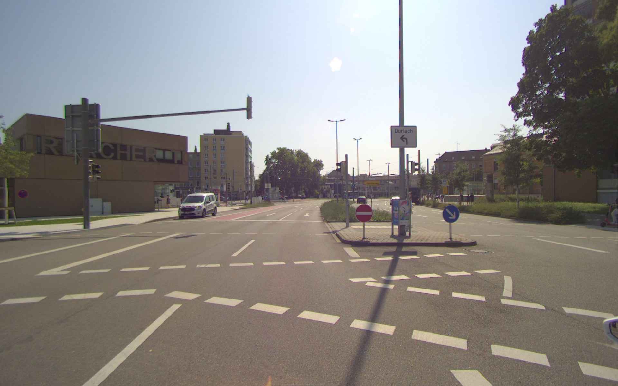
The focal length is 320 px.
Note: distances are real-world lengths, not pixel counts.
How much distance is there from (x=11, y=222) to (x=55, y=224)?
13.0 feet

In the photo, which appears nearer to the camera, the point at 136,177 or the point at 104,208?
the point at 104,208

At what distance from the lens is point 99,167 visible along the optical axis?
27.4m

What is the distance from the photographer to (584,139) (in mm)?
20885

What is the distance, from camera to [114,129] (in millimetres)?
28294

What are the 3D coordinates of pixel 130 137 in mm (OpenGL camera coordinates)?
(-16717, 5132, -29323)

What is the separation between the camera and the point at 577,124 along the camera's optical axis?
21.5 meters

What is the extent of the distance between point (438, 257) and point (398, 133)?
16.8 feet

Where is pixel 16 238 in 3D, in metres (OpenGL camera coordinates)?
(-10.10, -1.41, -10.86)

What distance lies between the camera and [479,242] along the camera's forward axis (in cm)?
1016

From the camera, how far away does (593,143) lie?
2110 centimetres

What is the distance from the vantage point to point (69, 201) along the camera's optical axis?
25.7 meters

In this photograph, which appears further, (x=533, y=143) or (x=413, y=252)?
(x=533, y=143)

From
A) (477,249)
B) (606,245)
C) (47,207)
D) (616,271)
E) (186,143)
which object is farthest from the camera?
(186,143)

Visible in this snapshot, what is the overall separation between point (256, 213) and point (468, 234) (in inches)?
655

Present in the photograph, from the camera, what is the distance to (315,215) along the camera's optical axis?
23.0m

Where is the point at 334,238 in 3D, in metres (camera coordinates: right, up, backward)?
(0.78, -1.41, -10.77)

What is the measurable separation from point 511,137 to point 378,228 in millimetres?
17588

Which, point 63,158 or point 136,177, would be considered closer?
point 63,158

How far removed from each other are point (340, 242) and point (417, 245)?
2.37 metres

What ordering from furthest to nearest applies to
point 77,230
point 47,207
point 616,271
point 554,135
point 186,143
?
point 186,143
point 554,135
point 47,207
point 77,230
point 616,271

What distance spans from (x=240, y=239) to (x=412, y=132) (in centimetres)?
707

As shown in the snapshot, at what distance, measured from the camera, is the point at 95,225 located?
15.7 m
